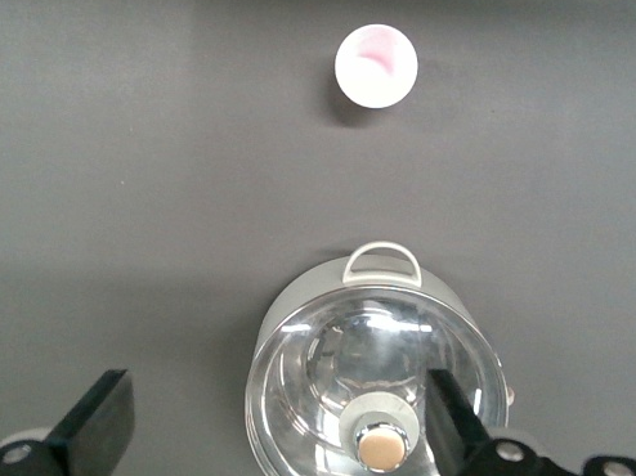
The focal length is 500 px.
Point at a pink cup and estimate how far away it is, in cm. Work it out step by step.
Position in the image: (376, 66)
Endpoints: (334, 66), (417, 66)
Size in the image = 417 - 334 = 83 px
Physical size ~ 8.0 cm
Distance = focal length * physical size / size in the image = 500 * 8.0 / 83 = 48.2 cm
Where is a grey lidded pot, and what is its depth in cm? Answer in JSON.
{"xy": [383, 403], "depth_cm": 41.2}
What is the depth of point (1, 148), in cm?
57.1
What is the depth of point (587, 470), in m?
0.102
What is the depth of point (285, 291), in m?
0.539
